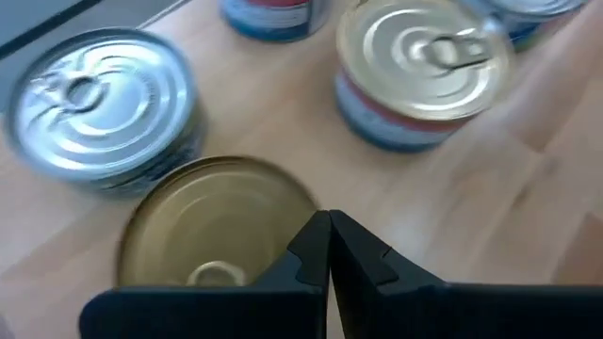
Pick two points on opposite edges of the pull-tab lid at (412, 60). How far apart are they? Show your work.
Real size ≈ 8.6 cm
Endpoints: (342, 60), (511, 60)
Apparent size = 511 - 342 = 169 px
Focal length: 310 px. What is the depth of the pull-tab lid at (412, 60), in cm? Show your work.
Depth = focal length * real size / apparent size = 310 * 8.6 / 169 = 15.8 cm
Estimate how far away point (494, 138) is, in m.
0.234
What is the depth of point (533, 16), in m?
0.193
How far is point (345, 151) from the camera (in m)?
0.223
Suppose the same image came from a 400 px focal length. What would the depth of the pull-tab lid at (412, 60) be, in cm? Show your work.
Depth = focal length * real size / apparent size = 400 * 8.6 / 169 = 20.4 cm
